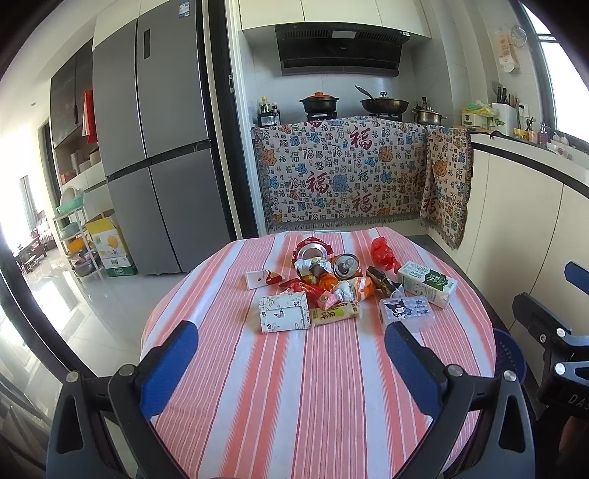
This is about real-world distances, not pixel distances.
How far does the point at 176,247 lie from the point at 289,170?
854mm

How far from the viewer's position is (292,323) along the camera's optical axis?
0.35 metres

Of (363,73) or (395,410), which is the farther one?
(363,73)

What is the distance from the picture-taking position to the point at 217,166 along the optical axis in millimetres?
1071

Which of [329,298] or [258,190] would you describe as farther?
[258,190]

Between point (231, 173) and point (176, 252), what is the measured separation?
26.18 inches

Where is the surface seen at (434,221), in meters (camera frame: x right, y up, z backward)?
(0.844, 0.160, -1.111)

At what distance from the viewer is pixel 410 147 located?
3.259 ft

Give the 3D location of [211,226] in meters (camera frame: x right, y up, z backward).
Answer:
(-0.453, 0.129, -1.242)

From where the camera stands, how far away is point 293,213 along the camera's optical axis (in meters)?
1.22

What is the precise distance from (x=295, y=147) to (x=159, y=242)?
1030 millimetres

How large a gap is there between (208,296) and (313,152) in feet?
2.91

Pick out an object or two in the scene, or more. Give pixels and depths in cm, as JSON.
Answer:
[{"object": "striped tabletop", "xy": [313, 397], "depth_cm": 24.6}, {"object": "trash", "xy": [331, 280], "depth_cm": 40.8}]

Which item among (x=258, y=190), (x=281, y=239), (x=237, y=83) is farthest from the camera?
(x=258, y=190)

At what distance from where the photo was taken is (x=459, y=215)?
869 millimetres

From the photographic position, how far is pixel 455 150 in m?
0.80

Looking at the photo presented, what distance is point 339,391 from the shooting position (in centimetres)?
24.9

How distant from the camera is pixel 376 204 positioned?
117.4 cm
